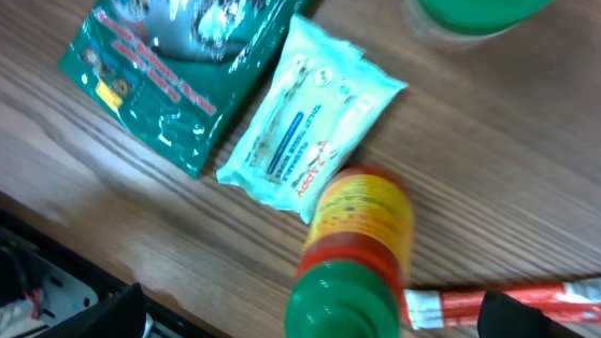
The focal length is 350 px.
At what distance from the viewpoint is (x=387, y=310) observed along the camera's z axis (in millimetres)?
120

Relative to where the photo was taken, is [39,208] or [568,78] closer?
[568,78]

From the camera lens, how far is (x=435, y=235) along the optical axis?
25.2 cm

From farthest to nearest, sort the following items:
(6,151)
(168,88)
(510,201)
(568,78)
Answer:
(6,151), (168,88), (510,201), (568,78)

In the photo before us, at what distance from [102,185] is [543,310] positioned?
36.8cm

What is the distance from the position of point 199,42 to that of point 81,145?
157mm

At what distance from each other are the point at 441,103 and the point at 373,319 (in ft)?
0.538

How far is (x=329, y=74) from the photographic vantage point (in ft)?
0.731

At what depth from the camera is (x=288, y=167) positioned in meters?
0.244

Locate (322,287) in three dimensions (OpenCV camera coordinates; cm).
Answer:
(0.8, 4.3, 12.5)

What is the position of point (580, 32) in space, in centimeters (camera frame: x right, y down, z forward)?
(16.8, -8.2, 20.4)

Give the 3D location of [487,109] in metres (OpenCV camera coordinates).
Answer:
(0.123, -0.039, 0.225)

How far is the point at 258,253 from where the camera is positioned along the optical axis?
29.3 cm

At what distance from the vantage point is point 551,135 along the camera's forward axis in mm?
219

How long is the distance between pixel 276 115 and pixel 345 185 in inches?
2.66

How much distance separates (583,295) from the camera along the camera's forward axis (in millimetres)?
226

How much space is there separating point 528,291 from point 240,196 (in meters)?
0.224

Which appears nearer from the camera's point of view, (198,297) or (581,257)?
(581,257)

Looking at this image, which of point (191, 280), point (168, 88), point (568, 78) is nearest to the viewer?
point (568, 78)

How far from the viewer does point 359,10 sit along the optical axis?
0.233m

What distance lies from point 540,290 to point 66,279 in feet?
1.269

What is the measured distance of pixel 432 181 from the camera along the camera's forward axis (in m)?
0.244

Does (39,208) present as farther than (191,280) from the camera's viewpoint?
Yes
